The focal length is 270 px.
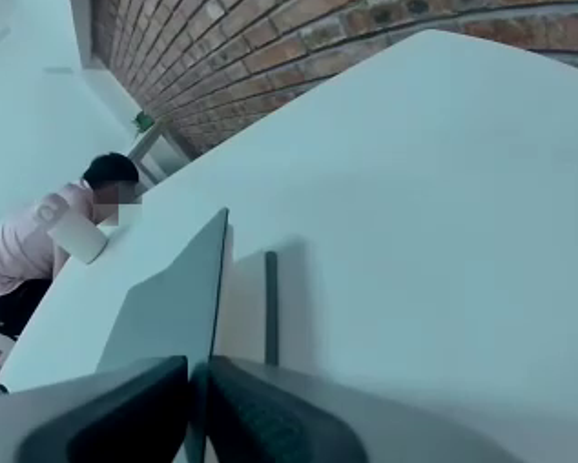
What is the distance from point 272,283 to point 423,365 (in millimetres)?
100

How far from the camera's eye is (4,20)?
3.348 ft

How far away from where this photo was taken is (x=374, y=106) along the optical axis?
0.277 meters

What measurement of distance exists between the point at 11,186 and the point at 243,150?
232.5cm

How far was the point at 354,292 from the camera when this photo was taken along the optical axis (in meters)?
0.153

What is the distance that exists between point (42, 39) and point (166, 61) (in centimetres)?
156.7

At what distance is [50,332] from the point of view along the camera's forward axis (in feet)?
0.939

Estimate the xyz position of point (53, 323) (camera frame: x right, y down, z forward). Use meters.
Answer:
(-0.339, 0.146, 0.299)

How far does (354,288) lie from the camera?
155 mm

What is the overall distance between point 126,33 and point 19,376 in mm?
1404

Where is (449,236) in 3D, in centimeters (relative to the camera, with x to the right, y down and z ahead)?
(8.7, 0.3, 14.9)

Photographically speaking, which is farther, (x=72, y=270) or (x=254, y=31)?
(x=254, y=31)

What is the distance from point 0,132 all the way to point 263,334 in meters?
2.526

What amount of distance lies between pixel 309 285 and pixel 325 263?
1.7 centimetres

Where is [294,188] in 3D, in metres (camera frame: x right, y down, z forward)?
(0.005, -0.038, 0.247)

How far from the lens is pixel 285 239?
0.207 meters

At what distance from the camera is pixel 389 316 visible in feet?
0.445

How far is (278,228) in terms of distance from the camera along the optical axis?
22.0 cm

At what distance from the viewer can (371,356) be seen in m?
0.126

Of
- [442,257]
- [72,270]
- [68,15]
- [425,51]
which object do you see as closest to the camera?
[442,257]

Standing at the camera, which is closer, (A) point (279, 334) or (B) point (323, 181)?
(A) point (279, 334)

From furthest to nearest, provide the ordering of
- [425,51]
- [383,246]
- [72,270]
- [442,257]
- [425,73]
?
[72,270] → [425,51] → [425,73] → [383,246] → [442,257]

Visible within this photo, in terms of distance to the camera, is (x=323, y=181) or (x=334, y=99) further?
(x=334, y=99)
